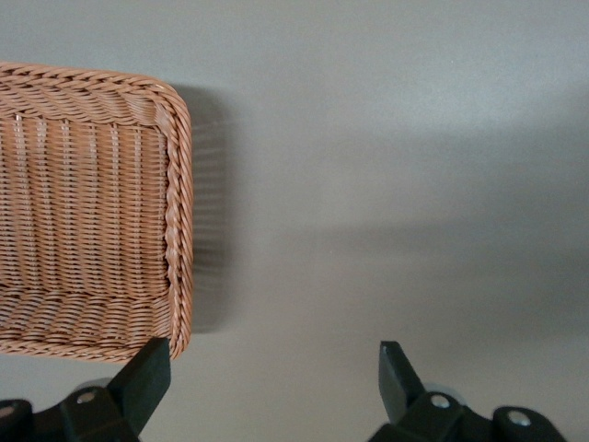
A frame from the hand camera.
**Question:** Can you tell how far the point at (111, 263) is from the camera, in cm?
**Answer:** about 35.8 centimeters

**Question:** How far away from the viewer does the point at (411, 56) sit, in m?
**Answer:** about 0.319 meters

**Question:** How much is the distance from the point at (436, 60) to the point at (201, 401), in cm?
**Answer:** about 43.2 centimeters

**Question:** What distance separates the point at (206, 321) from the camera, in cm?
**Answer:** about 38.0 centimeters

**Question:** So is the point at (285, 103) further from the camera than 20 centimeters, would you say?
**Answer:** yes

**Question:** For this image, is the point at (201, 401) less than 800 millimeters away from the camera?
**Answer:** yes

